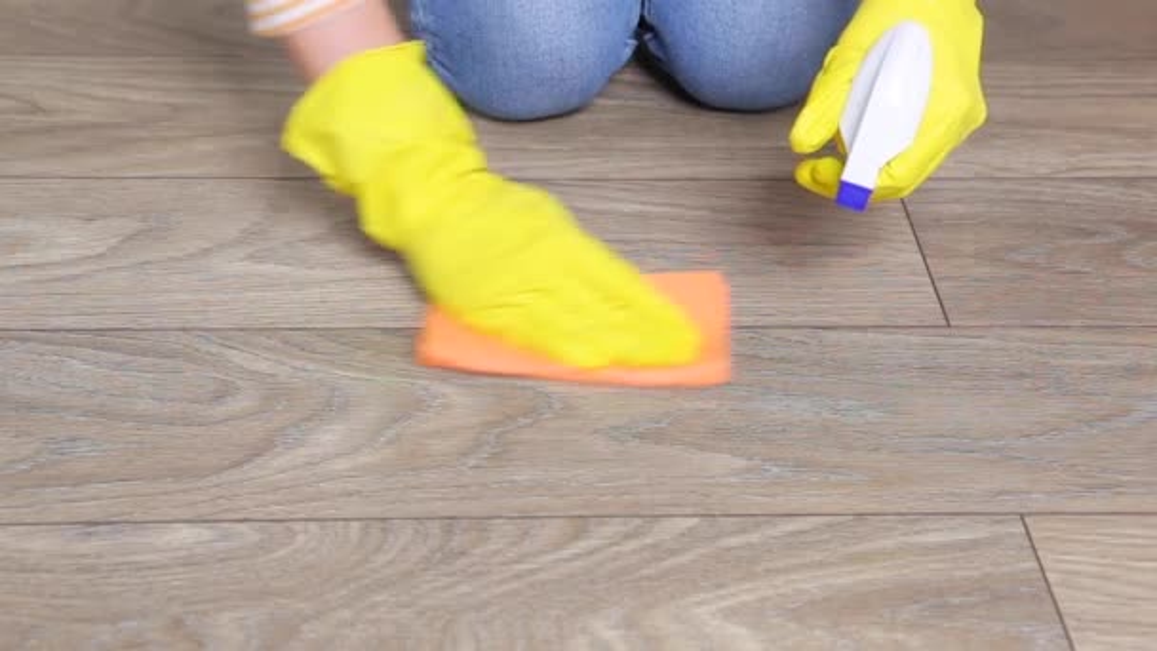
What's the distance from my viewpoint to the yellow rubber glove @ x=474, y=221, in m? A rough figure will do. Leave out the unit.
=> 1.29
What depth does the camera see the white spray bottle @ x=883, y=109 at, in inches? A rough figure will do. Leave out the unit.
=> 48
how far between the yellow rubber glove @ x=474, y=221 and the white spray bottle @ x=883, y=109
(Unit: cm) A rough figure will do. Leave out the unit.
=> 25
